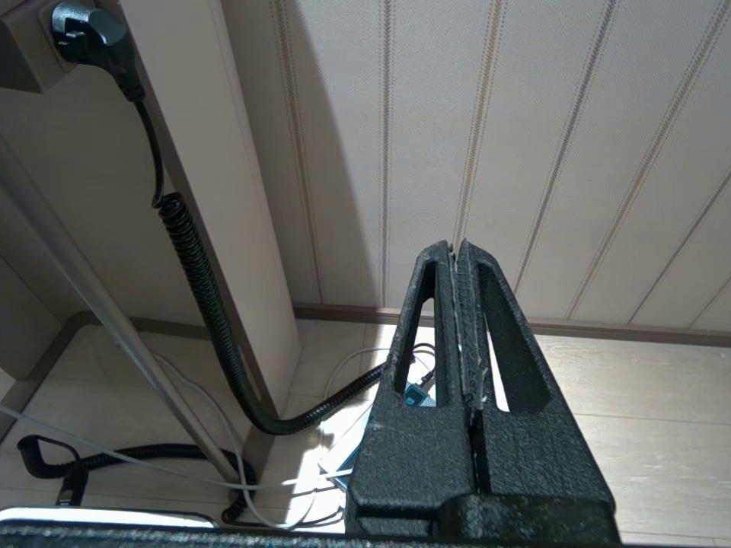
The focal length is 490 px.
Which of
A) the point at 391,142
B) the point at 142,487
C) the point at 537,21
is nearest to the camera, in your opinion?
the point at 537,21

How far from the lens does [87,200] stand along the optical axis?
30.68 inches

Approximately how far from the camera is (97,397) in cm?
94.0

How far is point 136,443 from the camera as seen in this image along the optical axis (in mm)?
880

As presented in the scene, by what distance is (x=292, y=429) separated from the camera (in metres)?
0.84

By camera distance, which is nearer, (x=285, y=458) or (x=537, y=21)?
(x=537, y=21)

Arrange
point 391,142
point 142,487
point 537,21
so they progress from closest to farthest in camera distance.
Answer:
point 537,21
point 391,142
point 142,487

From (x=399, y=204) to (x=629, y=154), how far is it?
329mm

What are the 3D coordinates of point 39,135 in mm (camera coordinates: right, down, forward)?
(-427, -182, 682)

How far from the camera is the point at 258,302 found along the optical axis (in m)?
0.70

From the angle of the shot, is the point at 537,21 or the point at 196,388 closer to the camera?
the point at 537,21

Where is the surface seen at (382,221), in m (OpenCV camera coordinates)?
(0.028, -0.085, 0.794)

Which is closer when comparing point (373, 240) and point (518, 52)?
point (518, 52)

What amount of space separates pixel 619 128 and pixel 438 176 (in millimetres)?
243

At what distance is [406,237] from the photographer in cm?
81.2

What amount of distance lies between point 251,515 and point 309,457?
12.3cm

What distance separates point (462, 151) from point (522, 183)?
9.9 cm

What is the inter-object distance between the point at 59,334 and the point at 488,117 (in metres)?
0.93

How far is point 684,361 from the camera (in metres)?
0.87

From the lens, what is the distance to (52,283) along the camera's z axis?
960 mm

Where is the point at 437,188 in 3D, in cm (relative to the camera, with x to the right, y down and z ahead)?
(10.6, -12.7, 71.8)

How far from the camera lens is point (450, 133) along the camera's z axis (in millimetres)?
641

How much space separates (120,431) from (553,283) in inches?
31.36
